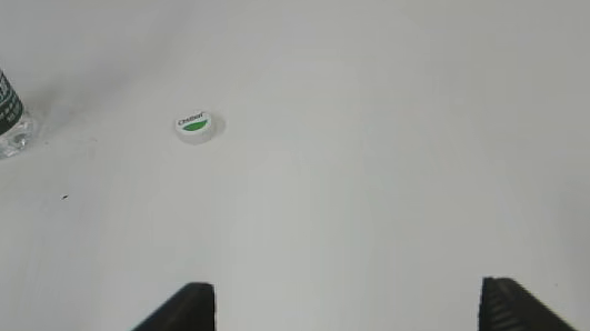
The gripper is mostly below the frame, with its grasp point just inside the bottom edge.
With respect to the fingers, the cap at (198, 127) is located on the left.
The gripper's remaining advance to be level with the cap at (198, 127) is 343 millimetres.
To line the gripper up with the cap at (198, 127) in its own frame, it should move 120 millimetres to the left and 52 millimetres down.
